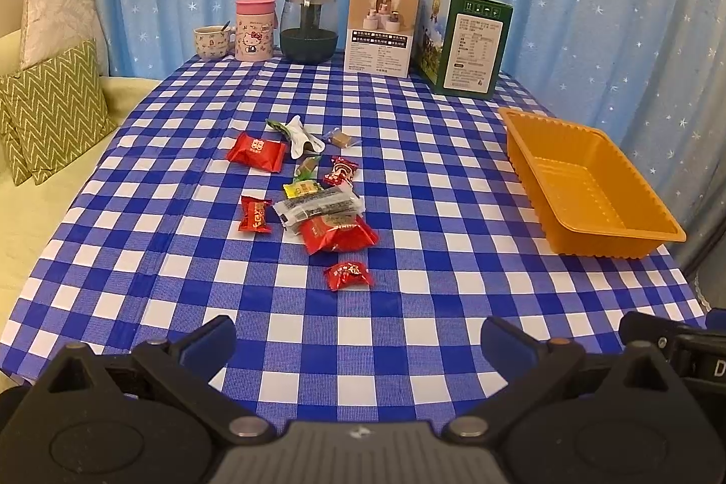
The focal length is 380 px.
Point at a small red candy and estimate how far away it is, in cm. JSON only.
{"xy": [348, 275], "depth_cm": 32.2}
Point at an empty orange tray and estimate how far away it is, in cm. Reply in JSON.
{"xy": [616, 237], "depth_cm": 35.0}
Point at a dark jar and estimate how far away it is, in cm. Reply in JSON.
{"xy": [309, 30], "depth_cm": 71.9}
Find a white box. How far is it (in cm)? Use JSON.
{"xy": [382, 35], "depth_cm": 67.3}
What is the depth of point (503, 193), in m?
0.46
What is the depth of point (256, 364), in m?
0.27
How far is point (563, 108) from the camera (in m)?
0.96
